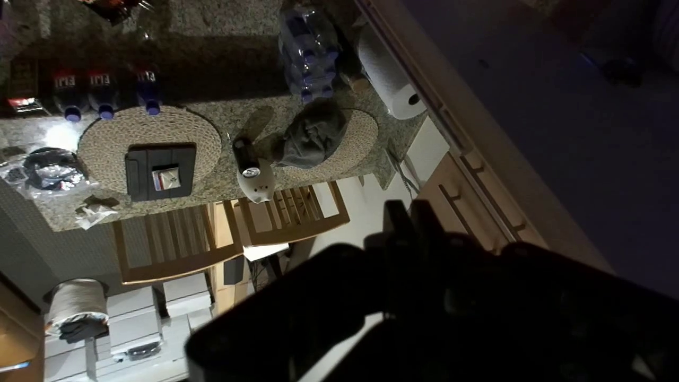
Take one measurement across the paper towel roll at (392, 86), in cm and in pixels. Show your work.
True size: about 28.8 cm
Opposite edges: (360, 35), (412, 117)
Apparent size = sqrt((412 - 360)^2 + (117 - 35)^2) = 97 px
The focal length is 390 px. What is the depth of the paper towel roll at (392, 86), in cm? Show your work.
Depth = focal length * true size / apparent size = 390 * 28.8 / 97 = 115.8 cm
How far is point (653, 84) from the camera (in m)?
0.53
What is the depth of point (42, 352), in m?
3.02
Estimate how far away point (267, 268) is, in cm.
286.5
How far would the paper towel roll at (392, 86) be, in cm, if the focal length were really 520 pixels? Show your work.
Depth = focal length * true size / apparent size = 520 * 28.8 / 97 = 154.4 cm
